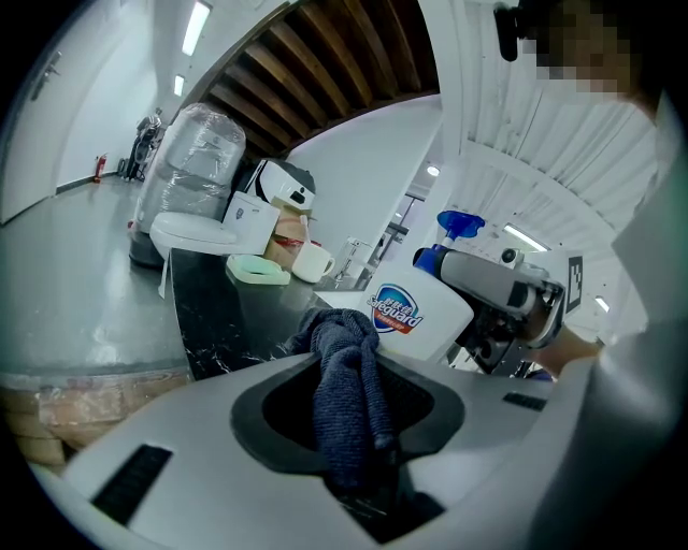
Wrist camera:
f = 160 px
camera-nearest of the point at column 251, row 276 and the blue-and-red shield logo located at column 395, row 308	The blue-and-red shield logo located at column 395, row 308
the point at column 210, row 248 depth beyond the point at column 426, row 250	21.7 inches
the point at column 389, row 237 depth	248.7 inches
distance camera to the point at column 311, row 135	60.0 inches
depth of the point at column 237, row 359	5.1 inches
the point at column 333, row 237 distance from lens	56.1 inches
